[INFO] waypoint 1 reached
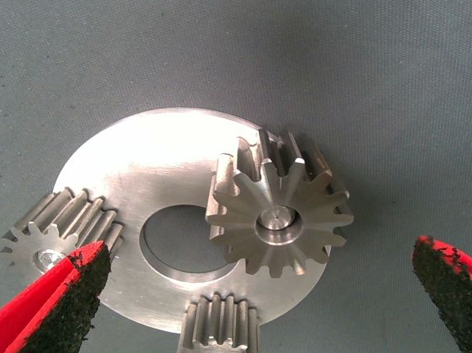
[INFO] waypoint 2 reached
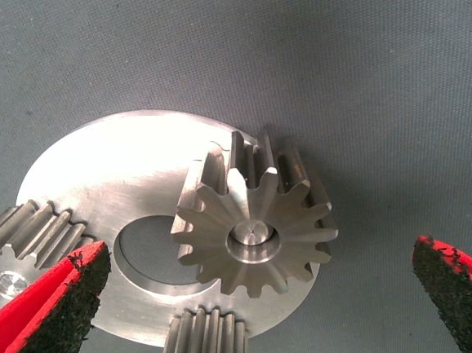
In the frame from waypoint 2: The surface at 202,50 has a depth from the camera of 10.5 centimetres.
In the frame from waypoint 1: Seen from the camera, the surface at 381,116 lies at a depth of 12.9 centimetres.
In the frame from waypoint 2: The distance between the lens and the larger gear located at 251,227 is 10.1 centimetres.
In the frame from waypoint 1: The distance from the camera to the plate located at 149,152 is 13.1 centimetres.
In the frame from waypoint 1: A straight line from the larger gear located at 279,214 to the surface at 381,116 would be 6.1 centimetres long.
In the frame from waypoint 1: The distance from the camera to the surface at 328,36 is 11.4 centimetres.
